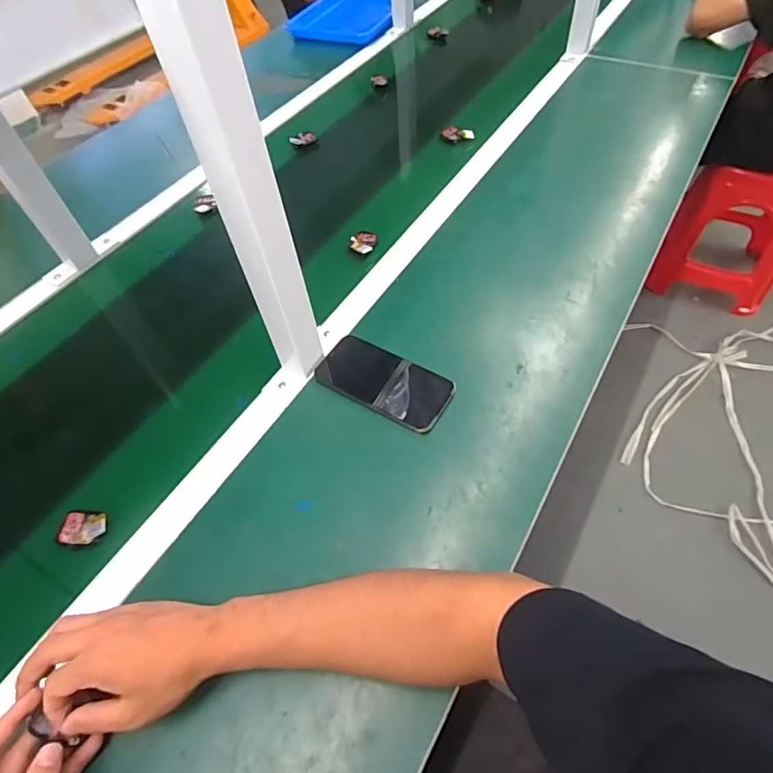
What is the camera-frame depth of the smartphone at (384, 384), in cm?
58.3
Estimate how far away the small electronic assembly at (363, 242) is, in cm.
73.5
